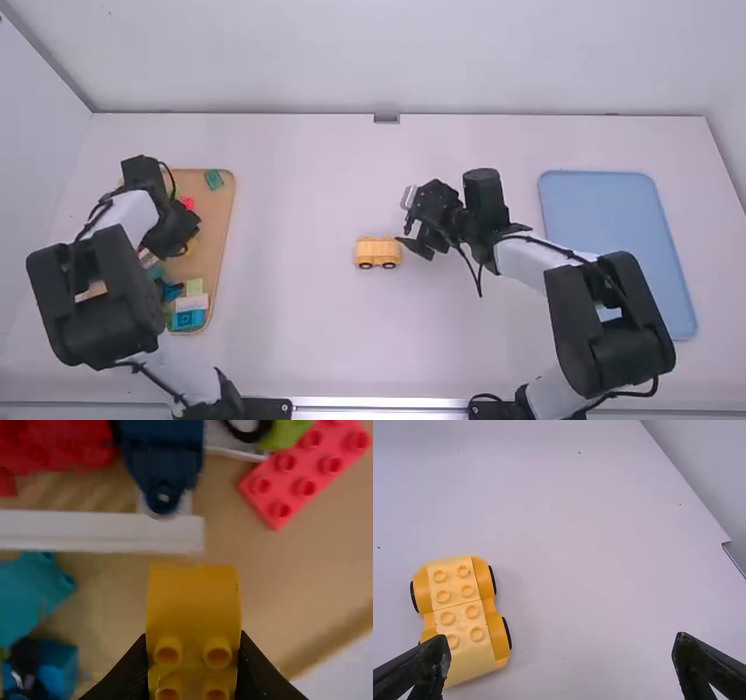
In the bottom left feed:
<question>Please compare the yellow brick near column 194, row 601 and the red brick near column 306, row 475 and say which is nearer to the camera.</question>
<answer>Should be the yellow brick.</answer>
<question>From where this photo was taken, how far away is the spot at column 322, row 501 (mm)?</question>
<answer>129 millimeters from the camera.</answer>
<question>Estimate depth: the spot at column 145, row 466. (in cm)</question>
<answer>Its depth is about 9.0 centimeters.</answer>
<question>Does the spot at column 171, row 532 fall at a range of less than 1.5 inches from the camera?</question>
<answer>No</answer>
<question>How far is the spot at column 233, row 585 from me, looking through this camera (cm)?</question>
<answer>It's roughly 7.8 centimeters from the lens.</answer>
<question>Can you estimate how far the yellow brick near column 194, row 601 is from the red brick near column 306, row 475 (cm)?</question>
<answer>Best guess: 9.0 centimeters.</answer>
